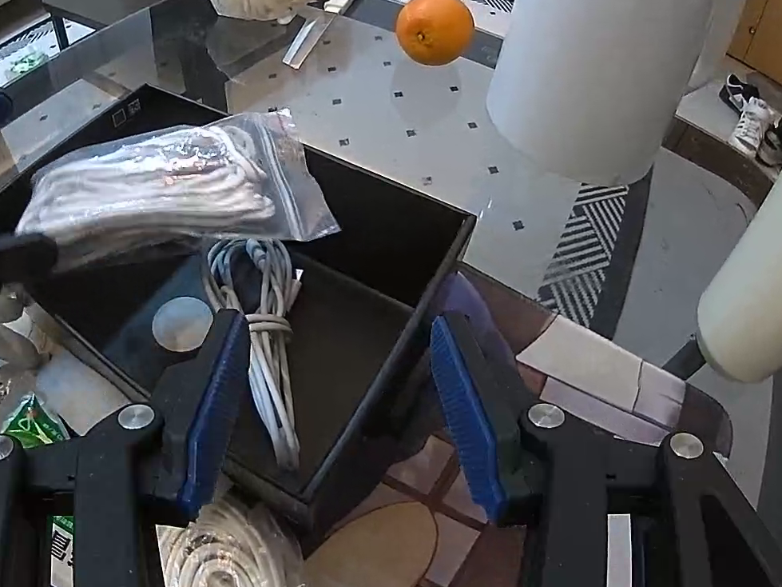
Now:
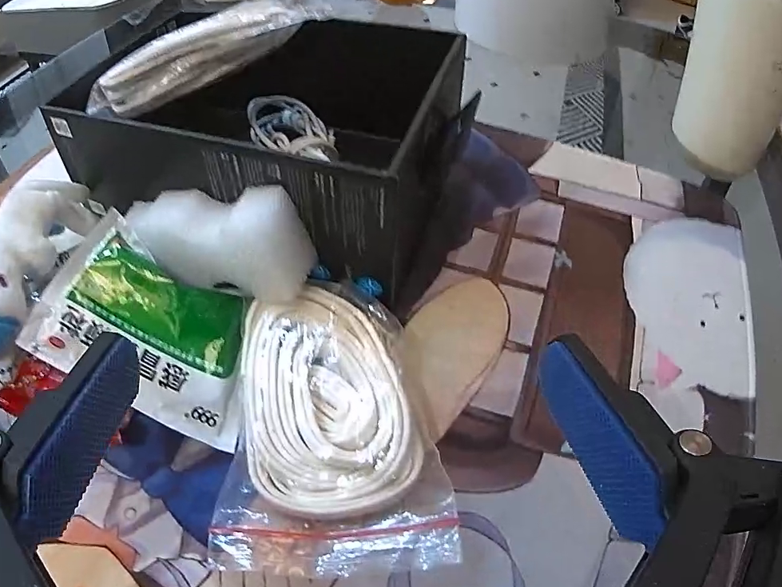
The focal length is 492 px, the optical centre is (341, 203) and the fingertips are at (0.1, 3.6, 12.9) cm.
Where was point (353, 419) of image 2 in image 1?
out of view
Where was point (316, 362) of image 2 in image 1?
[215, 585]
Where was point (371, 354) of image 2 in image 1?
out of view
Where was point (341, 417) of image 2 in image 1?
out of view
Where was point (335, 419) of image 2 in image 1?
out of view
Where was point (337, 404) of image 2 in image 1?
out of view
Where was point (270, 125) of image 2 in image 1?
[224, 259]
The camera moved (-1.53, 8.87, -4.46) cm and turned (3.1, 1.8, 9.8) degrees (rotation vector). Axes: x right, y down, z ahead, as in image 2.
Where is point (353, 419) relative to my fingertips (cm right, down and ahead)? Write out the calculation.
Match in image 1: out of view, so can't triangulate
Estimated depth ≈ 14.6 cm
Right of the camera ≈ 0.4 cm
Down from the camera ≈ 6.9 cm
From the fingertips = (right, down, depth) − fingertips = (0.4, 6.9, 14.6) − (0.1, 3.6, 12.9) = (0.3, 3.3, 1.7) cm
Between the fingers? no
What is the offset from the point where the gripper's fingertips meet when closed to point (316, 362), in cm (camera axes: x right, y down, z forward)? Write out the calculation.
Match in image 1: (215, 585)
Lens distortion: too large to triangulate
Estimated depth ≈ 16.3 cm
Right of the camera ≈ -0.8 cm
Down from the camera ≈ 5.5 cm
From the fingertips = (right, down, depth) − fingertips = (-0.8, 5.5, 16.3) − (0.1, 3.6, 12.9) = (-0.9, 1.9, 3.4) cm
Between the fingers? no
